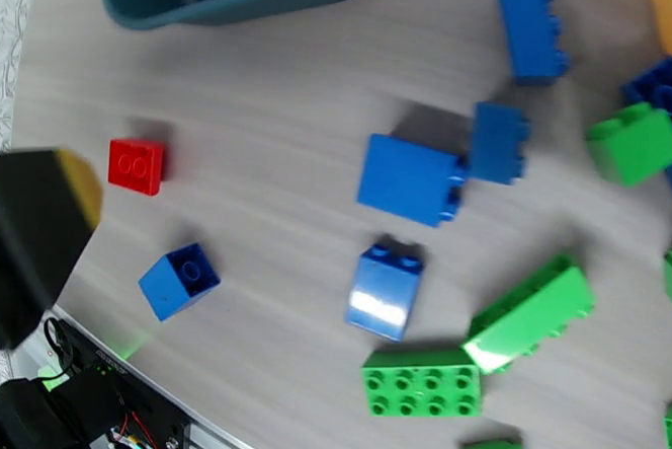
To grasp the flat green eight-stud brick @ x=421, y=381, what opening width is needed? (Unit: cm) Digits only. 3.7
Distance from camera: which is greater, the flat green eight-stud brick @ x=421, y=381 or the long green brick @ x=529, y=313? flat green eight-stud brick
